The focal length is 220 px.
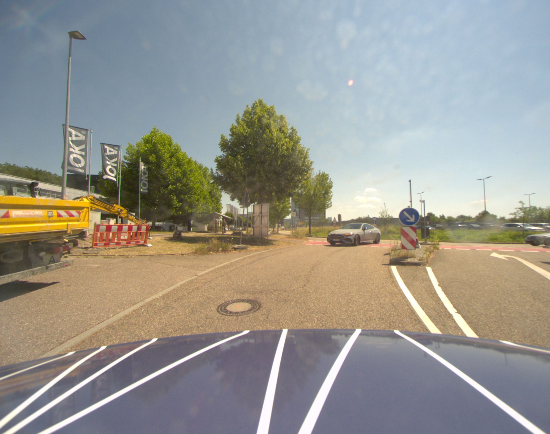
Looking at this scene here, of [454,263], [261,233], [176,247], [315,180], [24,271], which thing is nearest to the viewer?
[24,271]

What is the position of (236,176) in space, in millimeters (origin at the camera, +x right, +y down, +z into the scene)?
(-2338, -2463, 13424)

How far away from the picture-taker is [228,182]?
1570 cm

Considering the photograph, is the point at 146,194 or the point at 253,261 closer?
the point at 253,261

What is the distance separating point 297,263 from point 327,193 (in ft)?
74.3

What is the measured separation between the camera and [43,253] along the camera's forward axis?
192 inches

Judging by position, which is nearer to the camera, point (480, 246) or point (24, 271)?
point (24, 271)

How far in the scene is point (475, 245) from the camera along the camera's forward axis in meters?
22.0

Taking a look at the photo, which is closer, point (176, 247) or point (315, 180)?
point (176, 247)

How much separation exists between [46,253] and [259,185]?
10.0 meters

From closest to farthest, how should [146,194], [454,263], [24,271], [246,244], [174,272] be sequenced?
[24,271]
[174,272]
[454,263]
[246,244]
[146,194]

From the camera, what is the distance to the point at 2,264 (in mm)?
3941

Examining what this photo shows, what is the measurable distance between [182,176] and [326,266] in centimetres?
1873

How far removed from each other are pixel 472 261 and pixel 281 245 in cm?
929

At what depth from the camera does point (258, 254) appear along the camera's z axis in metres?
10.6

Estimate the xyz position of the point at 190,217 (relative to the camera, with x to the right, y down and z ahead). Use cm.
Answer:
(-1039, 7, 2765)

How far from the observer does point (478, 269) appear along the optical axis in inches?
280

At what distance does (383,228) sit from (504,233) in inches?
554

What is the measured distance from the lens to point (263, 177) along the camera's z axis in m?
13.3

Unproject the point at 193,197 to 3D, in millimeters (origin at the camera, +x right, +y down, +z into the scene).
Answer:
(-8383, -2082, 23115)

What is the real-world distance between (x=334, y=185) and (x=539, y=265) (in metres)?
23.5

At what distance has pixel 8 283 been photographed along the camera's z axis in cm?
462

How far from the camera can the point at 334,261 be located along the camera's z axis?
30.0 feet
